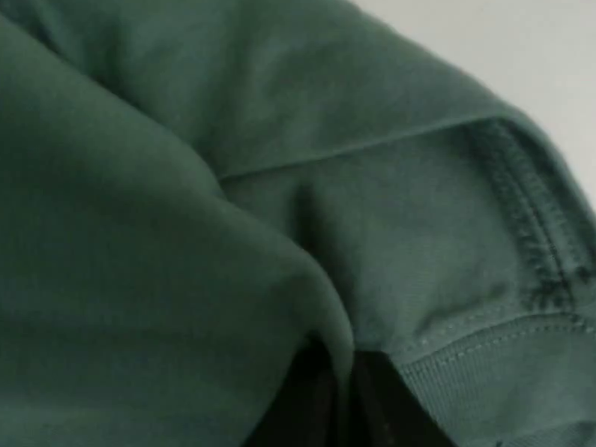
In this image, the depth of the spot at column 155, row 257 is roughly 14.0 cm.
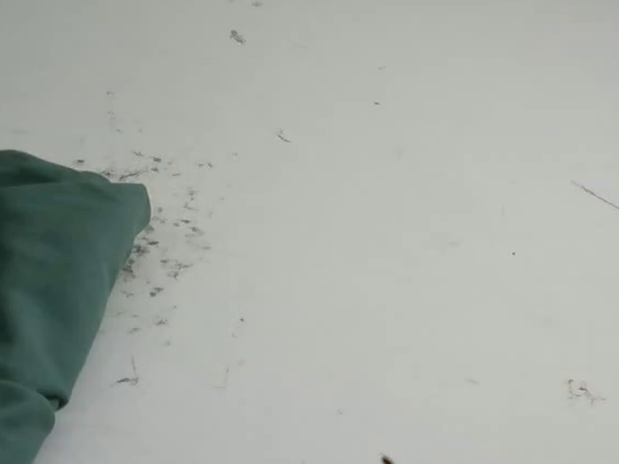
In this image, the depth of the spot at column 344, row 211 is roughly 46.5 cm.
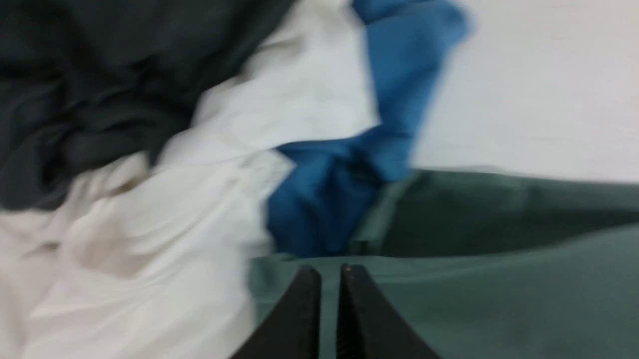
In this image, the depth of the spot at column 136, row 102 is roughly 22.3 cm.
